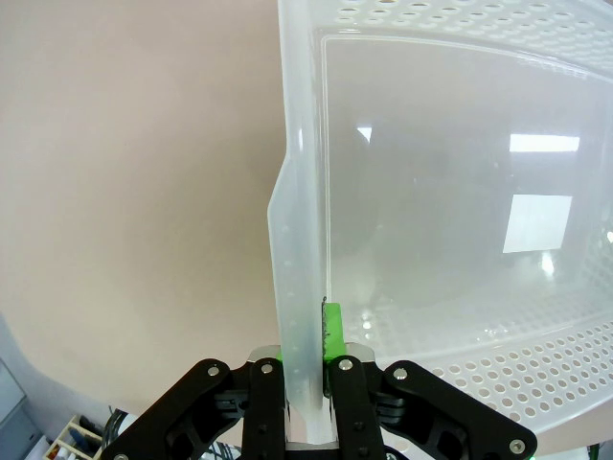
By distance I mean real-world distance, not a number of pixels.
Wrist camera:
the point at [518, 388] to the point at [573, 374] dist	4.5 centimeters.
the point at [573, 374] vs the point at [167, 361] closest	The point at [573, 374].
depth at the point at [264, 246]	24.7 centimeters.
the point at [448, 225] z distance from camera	22.1 centimeters.
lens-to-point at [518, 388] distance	17.7 centimeters.
